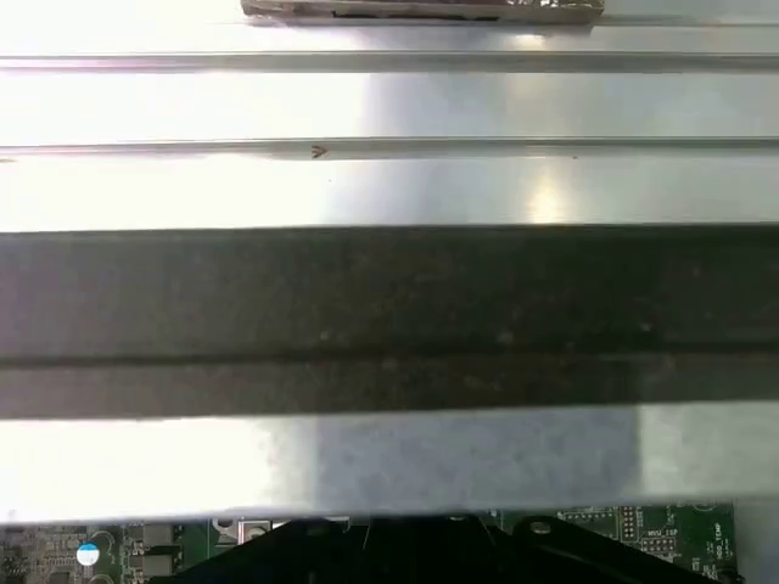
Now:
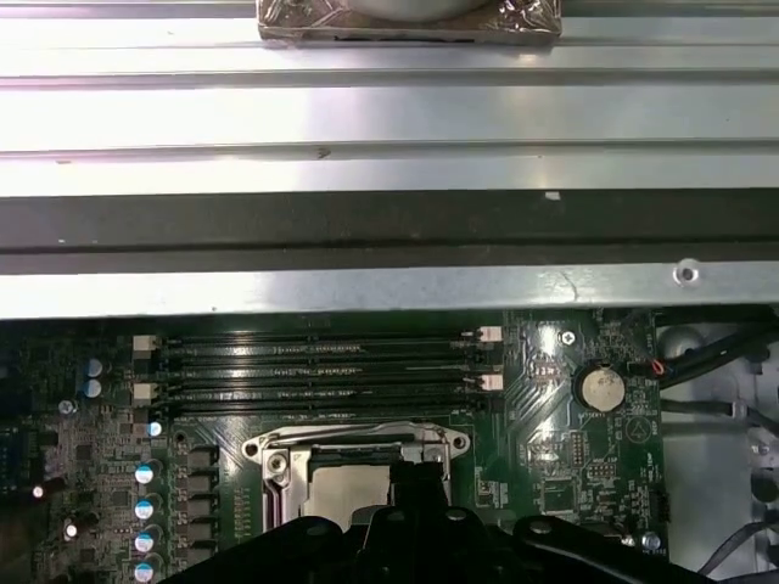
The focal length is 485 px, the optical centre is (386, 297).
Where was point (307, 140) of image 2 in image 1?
[301, 136]
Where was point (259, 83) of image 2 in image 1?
[242, 67]
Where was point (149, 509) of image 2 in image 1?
out of view
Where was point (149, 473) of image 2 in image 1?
[94, 553]
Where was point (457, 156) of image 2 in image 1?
[477, 155]
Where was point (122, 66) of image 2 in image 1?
[78, 45]
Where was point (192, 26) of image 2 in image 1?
out of view
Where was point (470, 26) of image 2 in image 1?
[494, 0]
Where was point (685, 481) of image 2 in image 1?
[759, 555]
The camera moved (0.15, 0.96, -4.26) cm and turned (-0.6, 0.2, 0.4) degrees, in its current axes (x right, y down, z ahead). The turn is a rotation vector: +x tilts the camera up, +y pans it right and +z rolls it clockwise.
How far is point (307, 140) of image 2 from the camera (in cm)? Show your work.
In image 1: (301, 136)
Lens distortion: small
With the camera's turn undone = (301, 136) rotated by (0.6, -0.2, -0.4) degrees = (298, 131)
Disparity in x = 298 - 307 = -9 px, too small to triangulate
Depth ≈ 25.3 cm
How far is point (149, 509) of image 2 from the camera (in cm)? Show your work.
In image 1: out of view, so can't triangulate
Depth ≈ 20.5 cm
